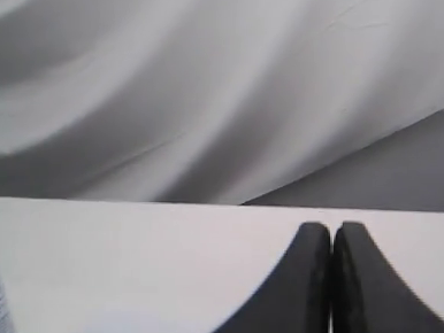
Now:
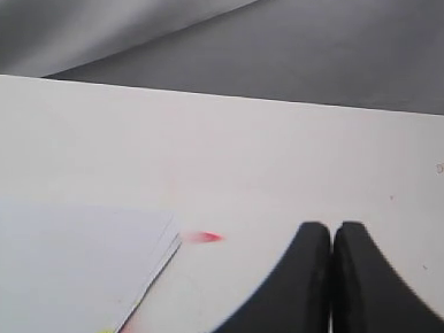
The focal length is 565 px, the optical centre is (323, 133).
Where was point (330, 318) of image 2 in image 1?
on the gripper
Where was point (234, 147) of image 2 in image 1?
[425, 267]
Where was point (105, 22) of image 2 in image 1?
[299, 146]
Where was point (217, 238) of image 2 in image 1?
out of view
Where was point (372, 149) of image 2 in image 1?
out of view
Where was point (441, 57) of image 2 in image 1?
out of view
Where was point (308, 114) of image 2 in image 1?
out of view
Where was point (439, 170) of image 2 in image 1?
out of view
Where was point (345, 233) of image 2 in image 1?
on the gripper
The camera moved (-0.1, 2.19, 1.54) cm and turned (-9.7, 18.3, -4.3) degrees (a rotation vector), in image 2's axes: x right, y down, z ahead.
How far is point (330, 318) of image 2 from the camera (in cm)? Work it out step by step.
Match in image 1: it moves with the camera, so can't triangulate
Depth by eye ≈ 10.5 cm
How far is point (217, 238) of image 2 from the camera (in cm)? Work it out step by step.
Match in image 1: out of view, so can't triangulate
Depth by eye ≈ 45.1 cm
